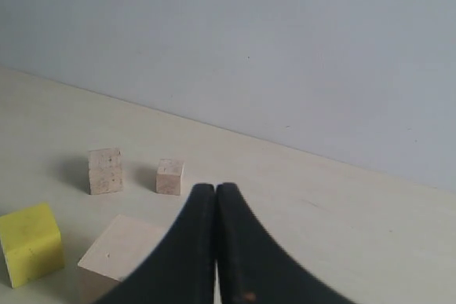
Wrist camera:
Operator: Which direction, right or left, gets the yellow cube at x=29, y=233 over to the small wooden cube at x=104, y=162?
Robot: Right
Operator: Based on the image, is the small wooden cube at x=104, y=162 more than 0.84 inches across?
Robot: Yes
Operator: In the frame, which way do you look from the yellow cube at x=29, y=233 to find the small wooden cube at x=104, y=162: down or up?
Robot: Up
